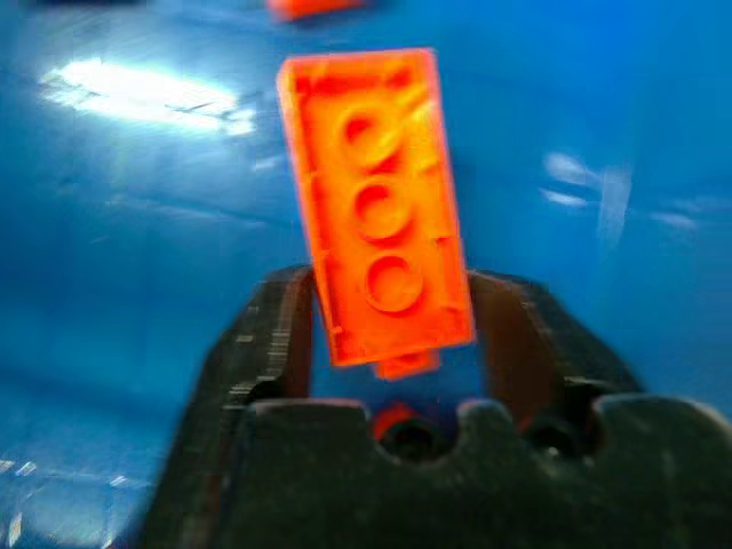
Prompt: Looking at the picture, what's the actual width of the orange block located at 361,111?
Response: 3.3 cm

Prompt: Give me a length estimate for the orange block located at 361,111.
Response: 6.7 cm

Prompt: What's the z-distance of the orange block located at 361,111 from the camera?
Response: 9.8 cm

